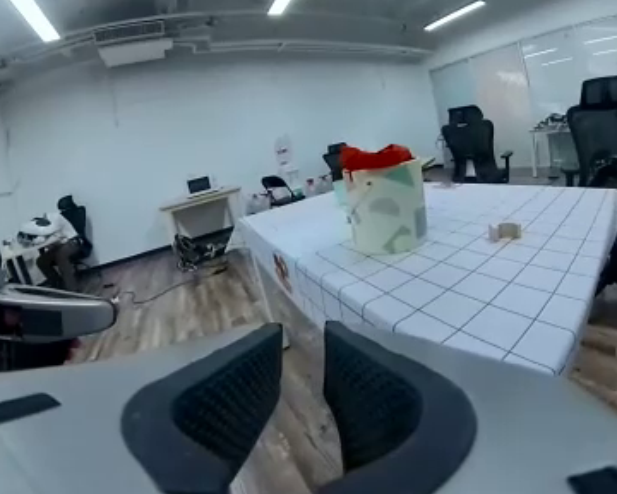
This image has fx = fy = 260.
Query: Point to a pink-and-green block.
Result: I can't tell, because I don't see any pink-and-green block.
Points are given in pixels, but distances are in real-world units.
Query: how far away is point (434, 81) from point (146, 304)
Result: Straight line: 6.87 m.
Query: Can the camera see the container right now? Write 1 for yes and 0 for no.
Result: 1
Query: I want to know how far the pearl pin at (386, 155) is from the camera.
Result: This photo doesn't show any pearl pin.
